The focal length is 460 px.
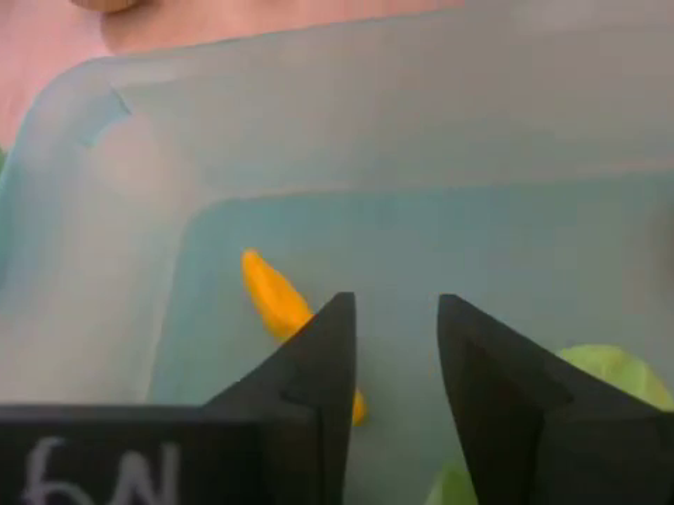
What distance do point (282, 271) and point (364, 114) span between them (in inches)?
2.48

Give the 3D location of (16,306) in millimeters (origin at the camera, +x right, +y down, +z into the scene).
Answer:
(-83, 14, 119)

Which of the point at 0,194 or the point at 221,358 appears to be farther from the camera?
the point at 221,358

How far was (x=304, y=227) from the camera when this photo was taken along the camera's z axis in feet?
0.561

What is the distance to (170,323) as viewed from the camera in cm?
16.9

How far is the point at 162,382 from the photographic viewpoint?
16.0 cm

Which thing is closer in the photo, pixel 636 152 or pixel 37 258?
pixel 37 258

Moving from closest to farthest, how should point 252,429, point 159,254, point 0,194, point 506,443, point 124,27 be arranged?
point 252,429 → point 506,443 → point 0,194 → point 159,254 → point 124,27

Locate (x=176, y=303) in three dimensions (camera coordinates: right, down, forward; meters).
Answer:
(-0.060, 0.019, 0.172)

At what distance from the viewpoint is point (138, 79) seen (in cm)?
13.1

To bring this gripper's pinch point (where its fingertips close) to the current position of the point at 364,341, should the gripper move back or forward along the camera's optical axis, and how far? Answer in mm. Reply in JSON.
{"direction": "forward", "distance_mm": 42}

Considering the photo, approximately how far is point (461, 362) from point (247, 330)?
93 millimetres

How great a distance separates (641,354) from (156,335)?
15.9 cm

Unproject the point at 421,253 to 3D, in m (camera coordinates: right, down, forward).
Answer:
(0.030, 0.000, 0.157)

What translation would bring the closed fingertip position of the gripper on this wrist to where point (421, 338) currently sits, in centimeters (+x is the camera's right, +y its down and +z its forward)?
(1.4, 1.0, 3.8)

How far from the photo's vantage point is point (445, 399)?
138mm

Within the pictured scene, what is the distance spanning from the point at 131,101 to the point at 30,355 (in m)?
0.076

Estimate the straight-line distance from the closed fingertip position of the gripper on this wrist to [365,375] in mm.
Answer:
43

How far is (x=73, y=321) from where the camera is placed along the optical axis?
135 mm

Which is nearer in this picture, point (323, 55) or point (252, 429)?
point (252, 429)

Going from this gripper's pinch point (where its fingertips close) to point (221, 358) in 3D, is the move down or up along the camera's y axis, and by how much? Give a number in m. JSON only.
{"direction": "down", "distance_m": 0.019}

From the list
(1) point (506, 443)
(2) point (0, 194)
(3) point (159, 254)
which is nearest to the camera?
(1) point (506, 443)

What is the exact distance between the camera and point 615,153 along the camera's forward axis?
0.152 meters

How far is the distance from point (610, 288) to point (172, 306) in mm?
151

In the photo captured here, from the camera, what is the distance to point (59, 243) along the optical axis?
0.133 meters

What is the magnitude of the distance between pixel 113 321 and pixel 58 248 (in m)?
0.031

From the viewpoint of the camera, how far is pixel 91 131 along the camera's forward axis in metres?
0.139
